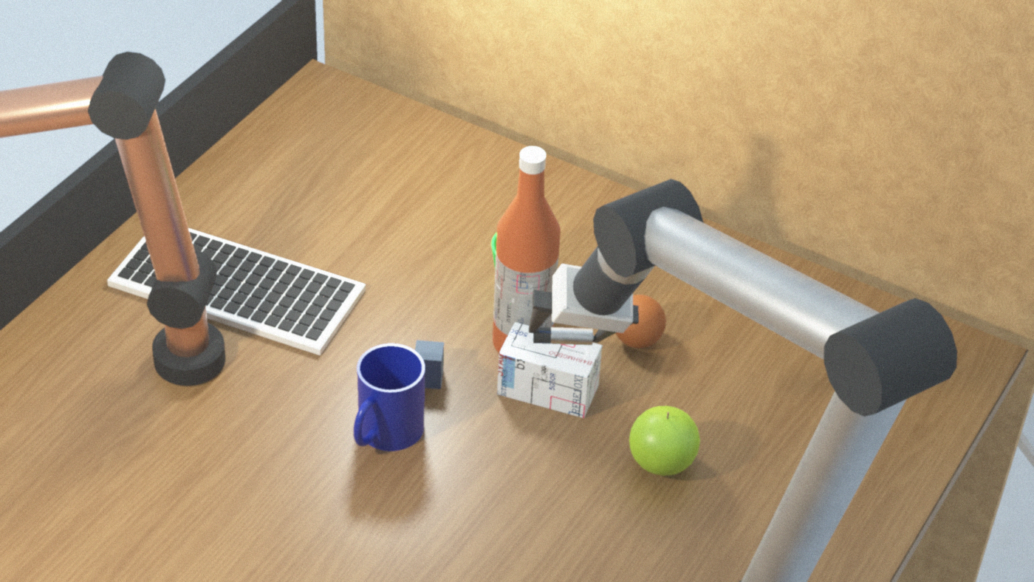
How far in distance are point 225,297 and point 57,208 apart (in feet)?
0.771

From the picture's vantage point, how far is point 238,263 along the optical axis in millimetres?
2601

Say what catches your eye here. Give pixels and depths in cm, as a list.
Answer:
- box (548,372): 241.6 cm
- bottle (524,249): 238.7 cm

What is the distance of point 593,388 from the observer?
245.9 centimetres

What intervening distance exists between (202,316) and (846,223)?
2.815 feet

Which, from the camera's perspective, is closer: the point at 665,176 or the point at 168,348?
the point at 168,348

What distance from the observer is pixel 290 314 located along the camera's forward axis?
99.86 inches

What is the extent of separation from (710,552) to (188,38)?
259.6cm

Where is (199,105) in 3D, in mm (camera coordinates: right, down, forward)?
(-427, -250, 2728)

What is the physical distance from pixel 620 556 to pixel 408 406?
30.0 centimetres

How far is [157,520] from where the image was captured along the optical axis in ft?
7.571

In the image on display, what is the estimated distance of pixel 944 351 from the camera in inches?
65.65

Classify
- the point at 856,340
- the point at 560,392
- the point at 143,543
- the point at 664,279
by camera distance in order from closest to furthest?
the point at 856,340
the point at 143,543
the point at 560,392
the point at 664,279

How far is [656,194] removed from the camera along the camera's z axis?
197.3 centimetres

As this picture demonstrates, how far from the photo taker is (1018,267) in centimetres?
256.9

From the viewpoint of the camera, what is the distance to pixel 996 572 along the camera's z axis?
351.7 cm

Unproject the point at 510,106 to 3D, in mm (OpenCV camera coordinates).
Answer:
(-9, -262, 2877)

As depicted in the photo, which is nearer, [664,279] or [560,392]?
[560,392]
